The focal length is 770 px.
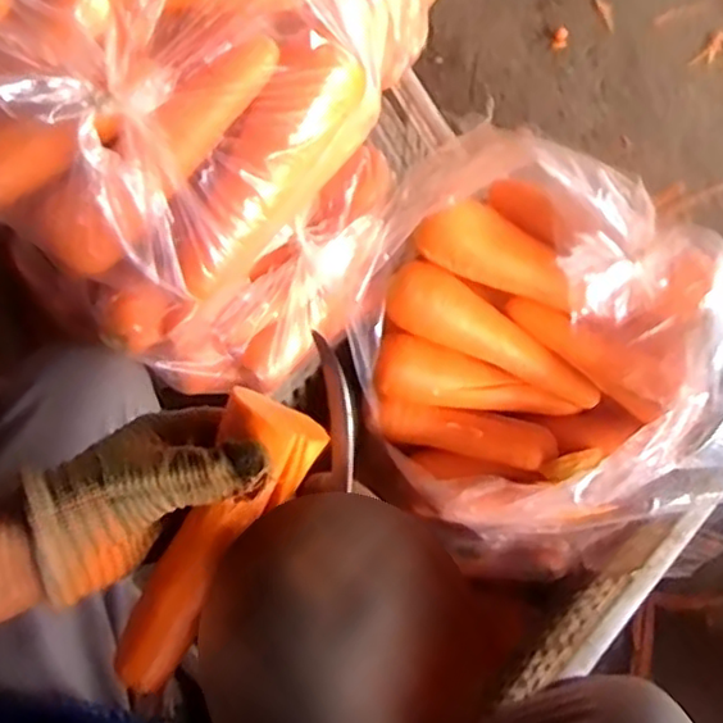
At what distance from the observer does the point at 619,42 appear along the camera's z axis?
1219mm

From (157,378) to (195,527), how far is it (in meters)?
0.208

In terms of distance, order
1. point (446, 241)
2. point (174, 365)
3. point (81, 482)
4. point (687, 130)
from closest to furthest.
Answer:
point (81, 482) < point (174, 365) < point (446, 241) < point (687, 130)

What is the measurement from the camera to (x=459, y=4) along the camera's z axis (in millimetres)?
1236

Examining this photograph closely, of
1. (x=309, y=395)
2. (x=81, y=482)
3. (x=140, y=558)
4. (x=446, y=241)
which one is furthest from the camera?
(x=309, y=395)

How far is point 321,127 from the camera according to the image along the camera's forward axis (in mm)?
457

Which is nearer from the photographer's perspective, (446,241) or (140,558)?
(140,558)

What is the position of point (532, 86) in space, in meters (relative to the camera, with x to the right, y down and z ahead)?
(0.263, -0.423, 1.180)

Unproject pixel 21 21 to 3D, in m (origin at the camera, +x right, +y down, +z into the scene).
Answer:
(-0.174, -0.174, 0.393)

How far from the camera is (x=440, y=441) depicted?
0.676 metres

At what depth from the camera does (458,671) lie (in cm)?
36.2

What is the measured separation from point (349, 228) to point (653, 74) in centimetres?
82.5

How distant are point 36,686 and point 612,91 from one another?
1106 mm

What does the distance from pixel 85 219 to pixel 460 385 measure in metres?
0.332

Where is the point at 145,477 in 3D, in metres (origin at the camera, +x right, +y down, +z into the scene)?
(-0.097, 0.052, 0.344)

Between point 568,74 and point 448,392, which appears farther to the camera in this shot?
point 568,74

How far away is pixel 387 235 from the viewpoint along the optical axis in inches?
23.77

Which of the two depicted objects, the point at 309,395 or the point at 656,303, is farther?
the point at 309,395

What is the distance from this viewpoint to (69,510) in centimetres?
33.3

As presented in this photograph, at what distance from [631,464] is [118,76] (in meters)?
0.465

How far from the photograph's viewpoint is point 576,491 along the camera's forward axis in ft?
2.055

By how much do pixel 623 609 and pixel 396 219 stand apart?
1.176ft

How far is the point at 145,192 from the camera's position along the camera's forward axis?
43.8 cm
